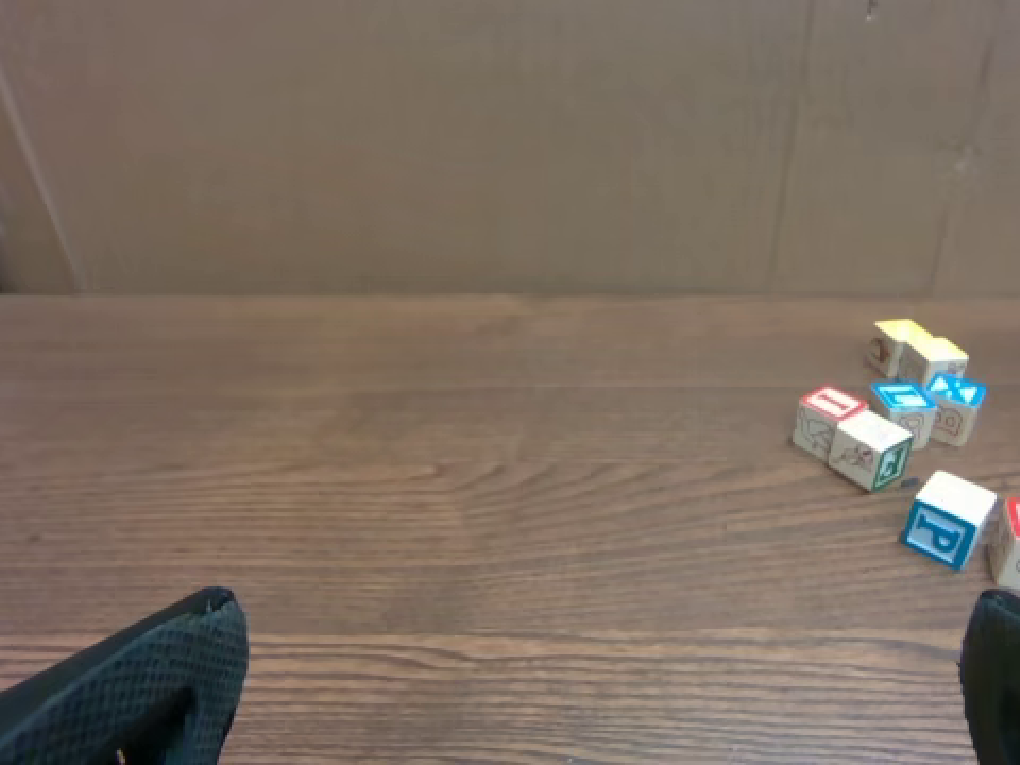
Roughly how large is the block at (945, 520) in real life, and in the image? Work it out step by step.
Physical size ≈ 4.1 cm
Edge pixels: (930, 555), (965, 480)
Size in pixels = sqrt((965 - 930)^2 + (555 - 480)^2) = 83 px
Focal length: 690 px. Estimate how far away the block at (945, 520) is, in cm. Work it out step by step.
Depth = focal length * physical size / size in pixels = 690 * 4.1 / 83 = 34.1 cm
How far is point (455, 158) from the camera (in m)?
0.570
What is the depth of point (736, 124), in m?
0.551
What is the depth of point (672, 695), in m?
0.271
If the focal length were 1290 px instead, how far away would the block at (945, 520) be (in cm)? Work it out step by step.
Depth = focal length * physical size / size in pixels = 1290 * 4.1 / 83 = 63.7 cm
